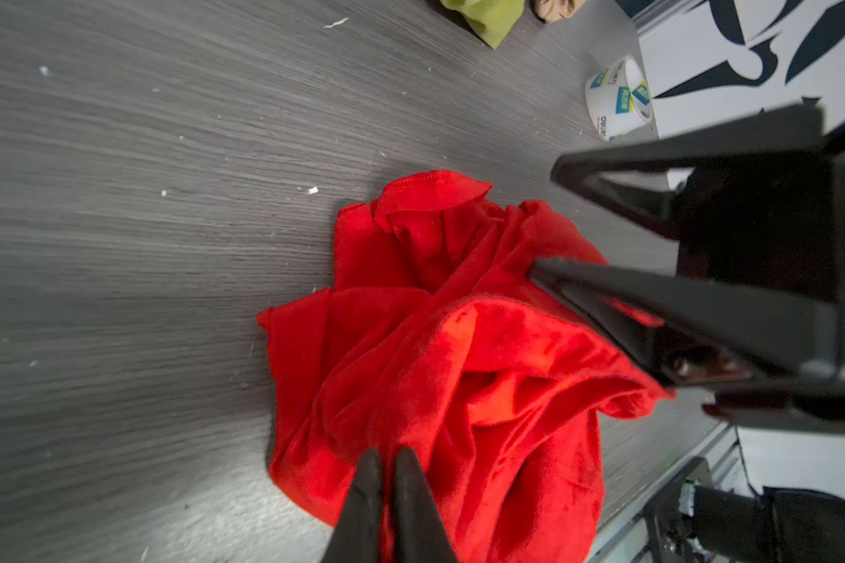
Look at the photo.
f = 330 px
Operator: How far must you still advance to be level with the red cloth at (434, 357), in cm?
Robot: 2.2 centimeters
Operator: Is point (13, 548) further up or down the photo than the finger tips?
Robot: down
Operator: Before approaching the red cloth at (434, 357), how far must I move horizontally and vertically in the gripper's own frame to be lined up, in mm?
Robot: 17 millimeters right, 20 millimeters up
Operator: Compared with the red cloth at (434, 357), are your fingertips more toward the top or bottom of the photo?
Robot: bottom
